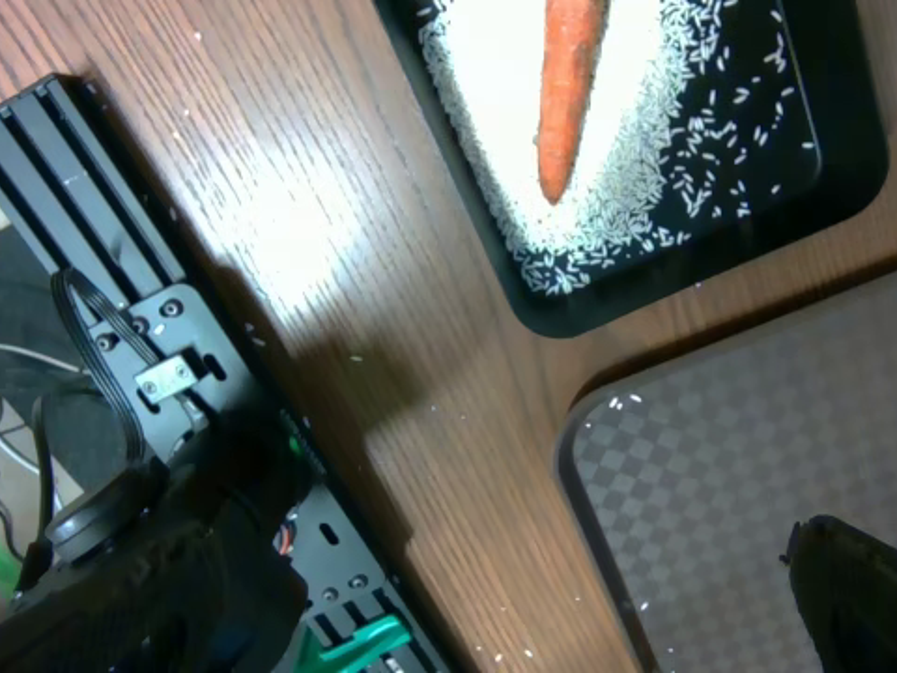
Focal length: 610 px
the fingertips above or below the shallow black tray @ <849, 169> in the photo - below
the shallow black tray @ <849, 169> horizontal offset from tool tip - right: 17 cm
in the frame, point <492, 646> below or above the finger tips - below
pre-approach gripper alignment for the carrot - right: 3 cm, up: 4 cm
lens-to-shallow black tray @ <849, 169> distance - 30 cm
